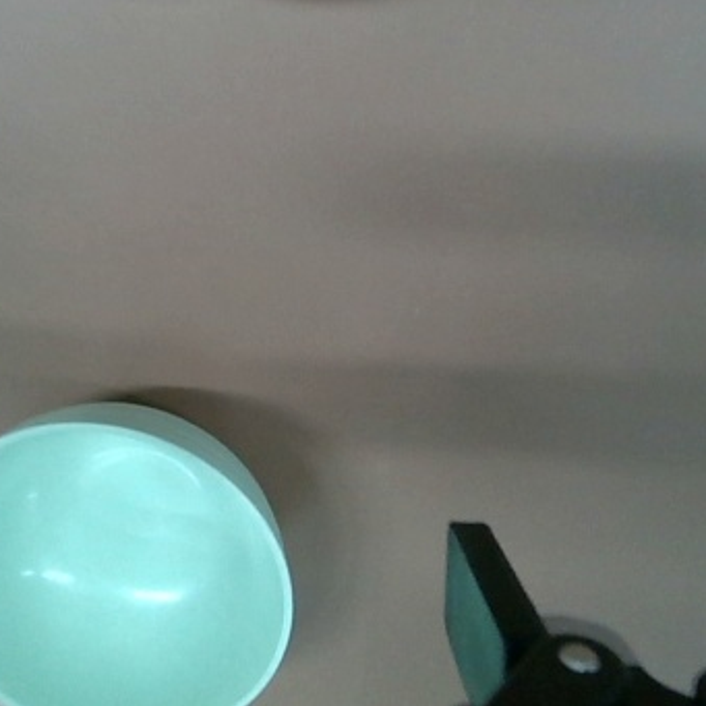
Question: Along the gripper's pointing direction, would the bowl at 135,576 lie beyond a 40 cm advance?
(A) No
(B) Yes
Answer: (A)

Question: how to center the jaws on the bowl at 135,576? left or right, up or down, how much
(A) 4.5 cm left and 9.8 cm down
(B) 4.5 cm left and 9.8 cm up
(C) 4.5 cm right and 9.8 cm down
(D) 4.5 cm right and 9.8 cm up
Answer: (A)

